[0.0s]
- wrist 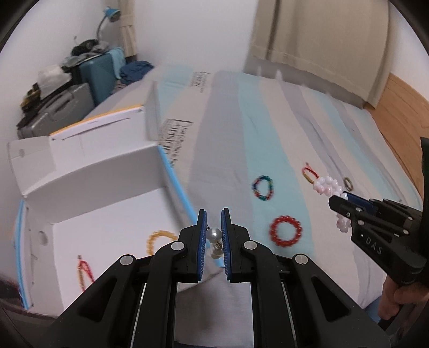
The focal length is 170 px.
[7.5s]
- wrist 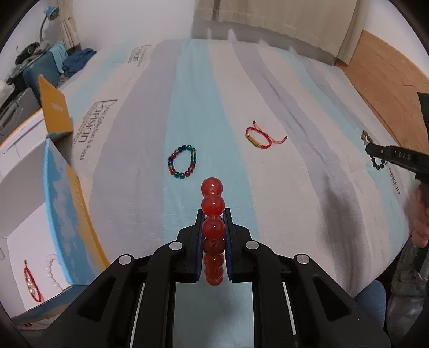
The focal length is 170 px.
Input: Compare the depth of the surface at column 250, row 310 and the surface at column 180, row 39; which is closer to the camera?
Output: surface at column 250, row 310
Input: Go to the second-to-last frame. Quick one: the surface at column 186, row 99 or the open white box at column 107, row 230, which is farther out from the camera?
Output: surface at column 186, row 99
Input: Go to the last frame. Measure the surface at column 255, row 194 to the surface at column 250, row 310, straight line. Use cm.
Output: 19.6
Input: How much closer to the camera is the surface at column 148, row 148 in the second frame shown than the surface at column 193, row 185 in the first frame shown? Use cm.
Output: 6.2
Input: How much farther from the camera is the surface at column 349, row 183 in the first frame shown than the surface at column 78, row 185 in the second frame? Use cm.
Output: 18.7
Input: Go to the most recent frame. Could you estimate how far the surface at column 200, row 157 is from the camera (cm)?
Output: 31.1
